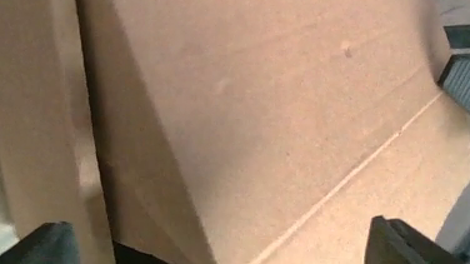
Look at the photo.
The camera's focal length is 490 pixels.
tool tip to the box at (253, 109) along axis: 3.0 cm.
